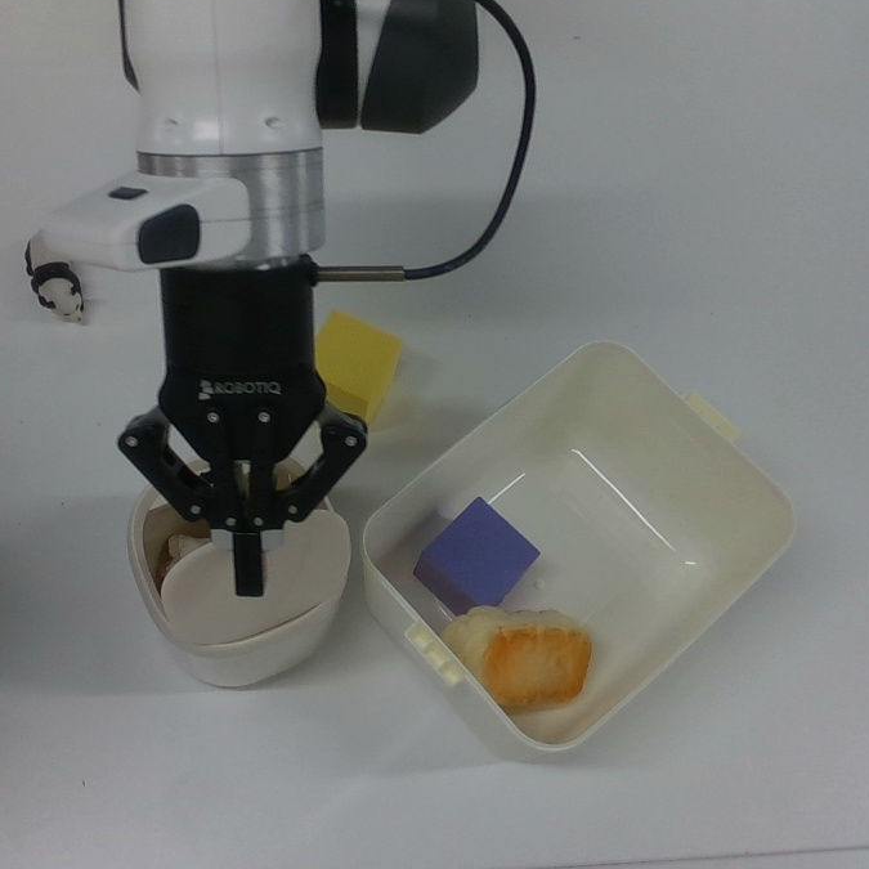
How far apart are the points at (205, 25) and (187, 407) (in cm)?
18.2
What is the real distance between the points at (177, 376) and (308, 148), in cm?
13.0
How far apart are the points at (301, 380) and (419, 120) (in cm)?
16.1
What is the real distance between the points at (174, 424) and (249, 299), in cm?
8.4
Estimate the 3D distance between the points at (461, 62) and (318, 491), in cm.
22.8
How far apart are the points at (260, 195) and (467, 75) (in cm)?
15.3
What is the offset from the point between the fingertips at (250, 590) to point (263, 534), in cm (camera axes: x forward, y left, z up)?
-1.7, -0.8, 3.1
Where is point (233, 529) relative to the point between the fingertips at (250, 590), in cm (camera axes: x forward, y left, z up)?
-2.2, 0.7, 3.4
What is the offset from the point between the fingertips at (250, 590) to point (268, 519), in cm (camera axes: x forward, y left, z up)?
-2.5, -1.1, 4.0
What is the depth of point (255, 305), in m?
0.526
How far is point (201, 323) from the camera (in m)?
0.529
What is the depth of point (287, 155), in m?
0.508
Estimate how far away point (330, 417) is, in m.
0.571
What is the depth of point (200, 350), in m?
0.534
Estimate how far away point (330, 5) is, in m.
0.562
